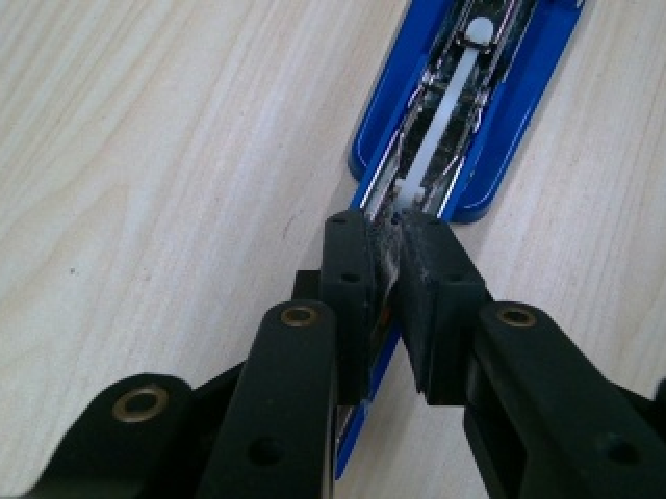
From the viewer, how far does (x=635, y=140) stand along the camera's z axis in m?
0.152

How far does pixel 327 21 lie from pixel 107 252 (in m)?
0.114

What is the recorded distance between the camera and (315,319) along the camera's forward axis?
0.245ft

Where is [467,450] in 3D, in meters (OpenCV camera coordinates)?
(0.040, 0.059, 0.131)

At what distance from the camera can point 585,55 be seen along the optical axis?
16.1 centimetres

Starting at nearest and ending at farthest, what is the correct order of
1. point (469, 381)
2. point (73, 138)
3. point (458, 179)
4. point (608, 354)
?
point (469, 381) < point (458, 179) < point (608, 354) < point (73, 138)

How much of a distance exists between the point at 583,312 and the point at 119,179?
16.0cm

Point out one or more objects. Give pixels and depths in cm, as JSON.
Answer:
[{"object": "white pusher", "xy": [452, 98], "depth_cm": 12.5}]

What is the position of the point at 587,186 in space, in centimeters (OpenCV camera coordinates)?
(8.7, -2.1, 14.9)

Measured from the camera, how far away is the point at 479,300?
77mm

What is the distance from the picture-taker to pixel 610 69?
15.9 centimetres

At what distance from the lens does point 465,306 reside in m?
0.078

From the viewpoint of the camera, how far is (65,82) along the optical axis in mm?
168

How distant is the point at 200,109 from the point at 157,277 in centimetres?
6.2

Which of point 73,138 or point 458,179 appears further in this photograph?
point 73,138

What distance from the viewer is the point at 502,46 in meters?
0.129

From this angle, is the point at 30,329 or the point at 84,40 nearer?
the point at 30,329

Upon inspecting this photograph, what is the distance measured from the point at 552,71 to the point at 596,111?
0.075ft
